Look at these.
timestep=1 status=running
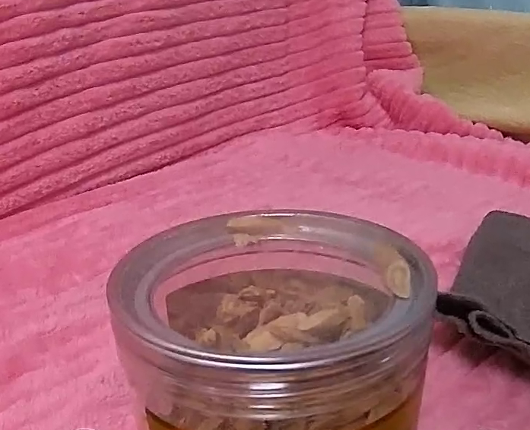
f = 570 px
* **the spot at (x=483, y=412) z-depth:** 0.214 m.
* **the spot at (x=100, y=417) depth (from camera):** 0.226 m.
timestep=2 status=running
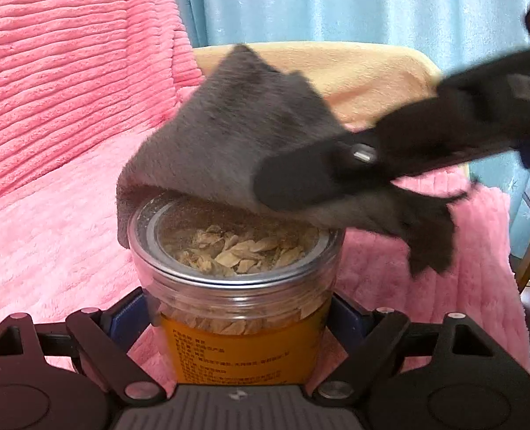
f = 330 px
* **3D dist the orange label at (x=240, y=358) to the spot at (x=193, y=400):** 0.049 m.
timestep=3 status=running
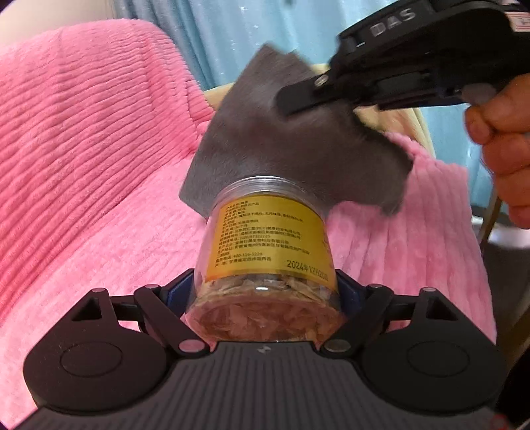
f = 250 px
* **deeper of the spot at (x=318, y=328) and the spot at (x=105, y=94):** The spot at (x=105, y=94).
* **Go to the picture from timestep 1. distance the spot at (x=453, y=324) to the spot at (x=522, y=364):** 0.041 m.
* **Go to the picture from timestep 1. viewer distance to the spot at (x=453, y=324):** 0.268 m.
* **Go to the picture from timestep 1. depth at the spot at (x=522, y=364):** 0.240 m.
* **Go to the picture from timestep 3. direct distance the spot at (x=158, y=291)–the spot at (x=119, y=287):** 0.190 m.
